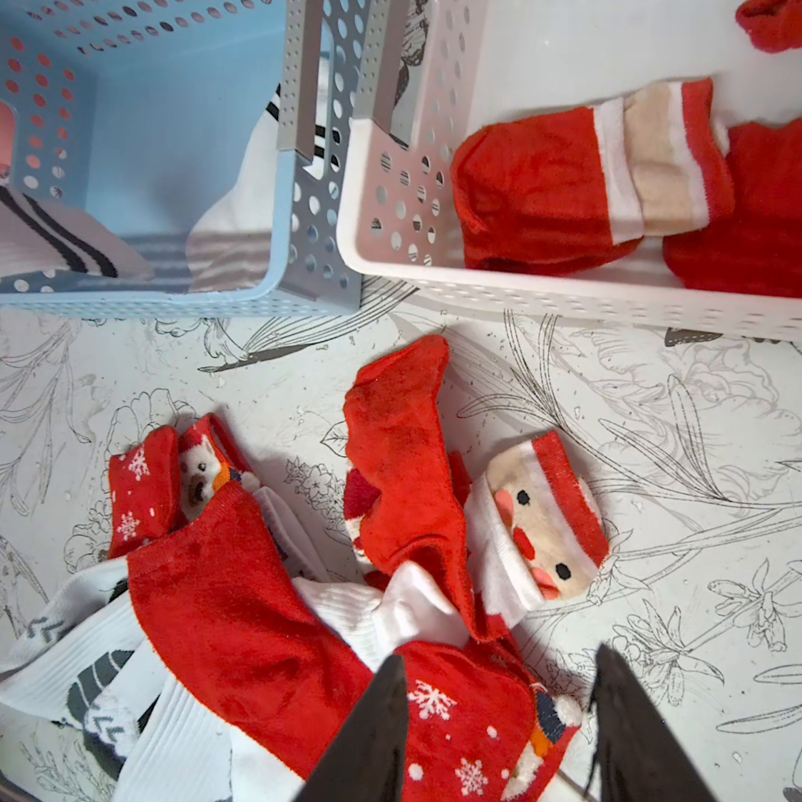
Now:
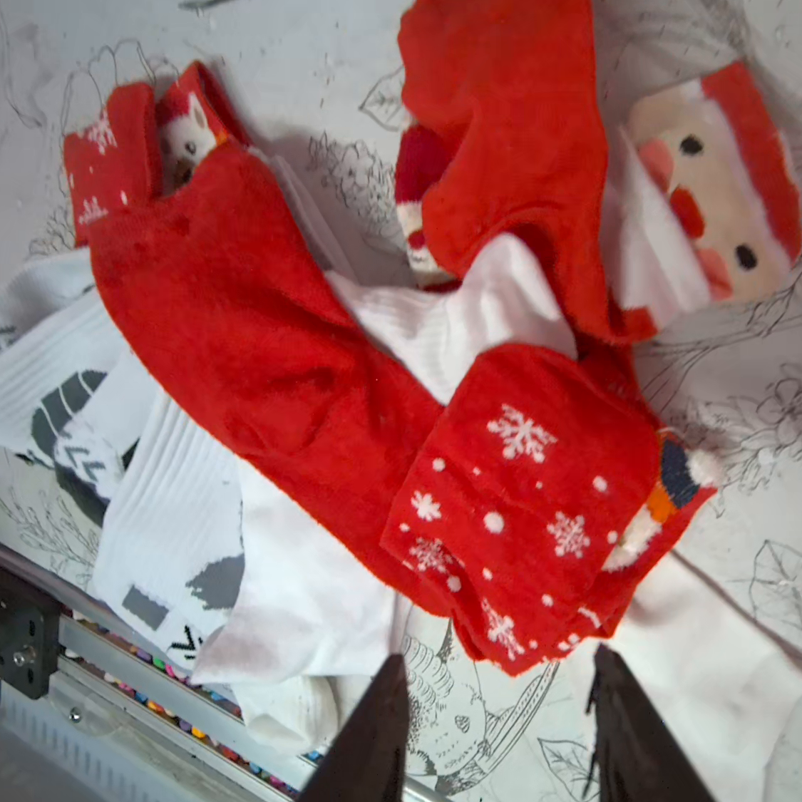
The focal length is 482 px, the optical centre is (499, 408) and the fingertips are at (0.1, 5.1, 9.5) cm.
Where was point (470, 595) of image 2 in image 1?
out of view
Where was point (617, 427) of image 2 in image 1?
[499, 687]
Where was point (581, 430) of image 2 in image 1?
[473, 692]
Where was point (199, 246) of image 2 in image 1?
[206, 572]
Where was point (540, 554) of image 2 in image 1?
[451, 795]
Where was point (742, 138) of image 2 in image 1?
[556, 488]
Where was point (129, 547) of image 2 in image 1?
[138, 798]
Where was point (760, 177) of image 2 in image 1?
[569, 513]
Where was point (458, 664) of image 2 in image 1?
out of view
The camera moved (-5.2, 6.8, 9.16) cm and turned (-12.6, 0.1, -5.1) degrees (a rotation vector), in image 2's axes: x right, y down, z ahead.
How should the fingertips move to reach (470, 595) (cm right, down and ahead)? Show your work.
In image 1: out of view, so can't triangulate
Depth by eye ≈ 19.3 cm
Right of the camera ≈ -1.2 cm
Down from the camera ≈ 7.0 cm
Offset = (right, down, depth) - fingertips = (-1.2, 7.0, 19.3) - (0.1, 5.1, 9.5) = (-1.3, 1.9, 9.8) cm
Between the fingers? no
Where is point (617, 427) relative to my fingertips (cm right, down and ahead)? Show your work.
In image 1: (499, 687)
Lens distortion: small
With the camera's turn undone = (499, 687) rotated by (12.6, -0.1, 5.1) degrees = (480, 559)
Parallax in x = 480 - 617 = -137 px
Pixels from centre = 480 - 499 = -19 px
Depth = (focal length · move right - pixels from centre · move ahead) / parallax = (482 · (-5.2) - (-19) · 9.16) / (-137) = (-2506.4 - (-174.04)) / (-137) = -2332.36 / (-137) = 17.0 cm
Right of the camera = (x - centre x) · depth / focal length = (617 - 499) · 17.0 / 482 = 4.2 cm
Down from the camera = (y - centre y) · depth / focal length = (427 - 408) · 17.0 / 482 = 0.7 cm
Offset = (right, down, depth) - fingertips = (4.2, 0.7, 17.0) - (0.1, 5.1, 9.5) = (4.1, -4.4, 7.5) cm
Between the fingers? no
